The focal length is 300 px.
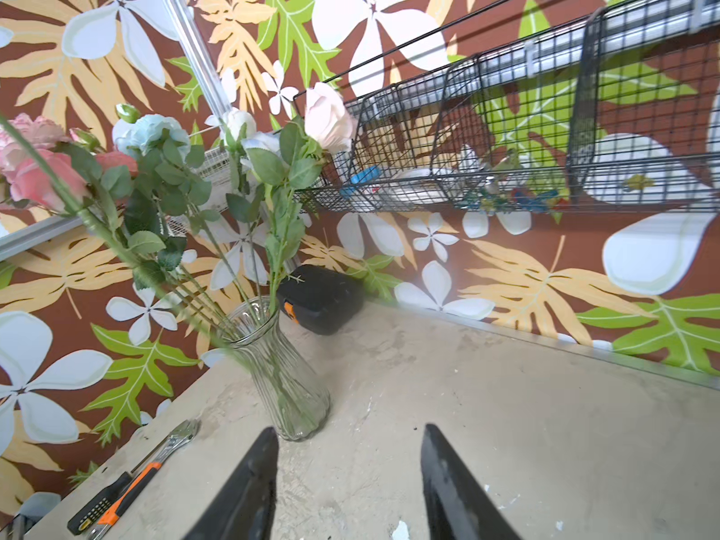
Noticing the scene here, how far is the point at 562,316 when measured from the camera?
0.50 metres

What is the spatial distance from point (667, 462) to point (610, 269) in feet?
0.69

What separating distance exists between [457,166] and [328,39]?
27.6 centimetres

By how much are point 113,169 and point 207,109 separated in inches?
17.90

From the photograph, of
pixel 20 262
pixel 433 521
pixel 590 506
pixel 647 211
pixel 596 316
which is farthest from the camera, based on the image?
pixel 20 262

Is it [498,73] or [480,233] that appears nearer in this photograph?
[498,73]

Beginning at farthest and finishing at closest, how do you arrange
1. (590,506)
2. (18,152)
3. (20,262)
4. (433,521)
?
(20,262)
(590,506)
(18,152)
(433,521)

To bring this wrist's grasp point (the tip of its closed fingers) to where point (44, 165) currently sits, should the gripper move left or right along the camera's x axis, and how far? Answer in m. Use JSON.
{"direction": "left", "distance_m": 0.289}

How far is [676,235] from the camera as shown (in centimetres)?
35.9

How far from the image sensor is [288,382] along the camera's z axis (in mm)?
448

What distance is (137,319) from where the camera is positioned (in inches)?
25.52

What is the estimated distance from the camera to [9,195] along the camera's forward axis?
0.31 m

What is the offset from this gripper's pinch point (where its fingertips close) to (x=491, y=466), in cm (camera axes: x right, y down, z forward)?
(16.5, 17.7, 28.8)

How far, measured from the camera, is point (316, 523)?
387 mm

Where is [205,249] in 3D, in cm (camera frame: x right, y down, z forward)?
(-39.0, -4.7, 74.5)

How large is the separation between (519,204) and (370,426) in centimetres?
36.2

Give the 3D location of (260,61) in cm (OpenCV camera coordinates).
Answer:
(-19.7, -38.2, 58.7)

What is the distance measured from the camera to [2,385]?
1.648ft

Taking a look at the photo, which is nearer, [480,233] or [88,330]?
[480,233]

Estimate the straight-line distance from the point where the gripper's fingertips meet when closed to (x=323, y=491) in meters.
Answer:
0.40

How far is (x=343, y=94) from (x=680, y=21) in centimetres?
39.6

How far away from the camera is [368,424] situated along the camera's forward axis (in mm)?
479

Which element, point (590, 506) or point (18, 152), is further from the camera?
point (590, 506)

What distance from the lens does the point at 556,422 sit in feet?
1.31

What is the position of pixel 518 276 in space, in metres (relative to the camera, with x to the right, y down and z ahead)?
(0.259, 0.011, 0.510)

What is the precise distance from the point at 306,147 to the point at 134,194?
0.22 meters

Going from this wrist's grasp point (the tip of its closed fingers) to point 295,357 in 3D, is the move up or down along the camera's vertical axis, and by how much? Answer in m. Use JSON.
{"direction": "down", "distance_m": 0.075}
